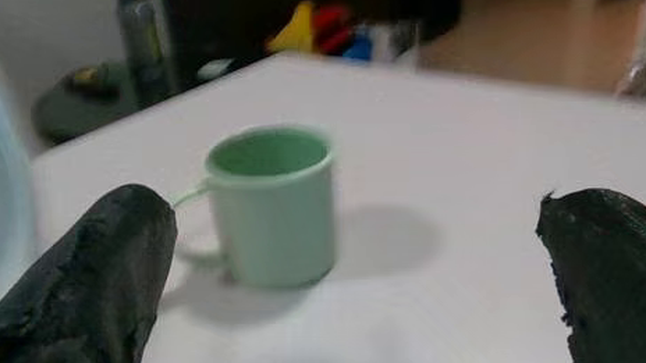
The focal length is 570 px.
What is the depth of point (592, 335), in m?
0.083
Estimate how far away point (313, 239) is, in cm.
34.5
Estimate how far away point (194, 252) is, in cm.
38.9
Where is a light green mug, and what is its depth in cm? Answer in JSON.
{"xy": [273, 203], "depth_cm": 32.7}
